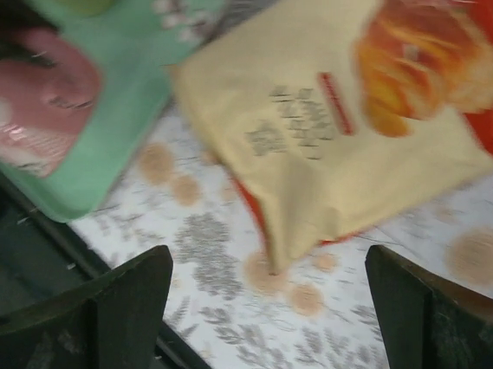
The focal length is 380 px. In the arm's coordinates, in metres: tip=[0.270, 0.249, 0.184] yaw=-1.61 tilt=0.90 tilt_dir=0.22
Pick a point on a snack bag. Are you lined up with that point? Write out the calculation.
Snack bag: pixel (316, 134)
Going straight down, the gripper lands at: (331, 225)
Gap right in the picture: about -0.008 m
Gap up in the picture: about 0.071 m
Picture right, in the arm's axes = (cos(yaw), sin(yaw)) = (cos(-1.61), sin(-1.61)) = (-0.039, -0.999)
Picture up, in the arm's axes = (-sin(yaw), cos(yaw)) = (0.999, -0.039)
Move = gap right * picture right + gap up * picture up = -0.008 * (-0.039, -0.999) + 0.071 * (0.999, -0.039) = (0.071, 0.005) m
Target = tip + move = (0.270, 0.249) + (0.071, 0.005) = (0.341, 0.254) m
Length of the move = sqrt(0.071^2 + 0.005^2) = 0.071 m
Lined up (within 0.02 m)? 0.071 >= 0.02, so no
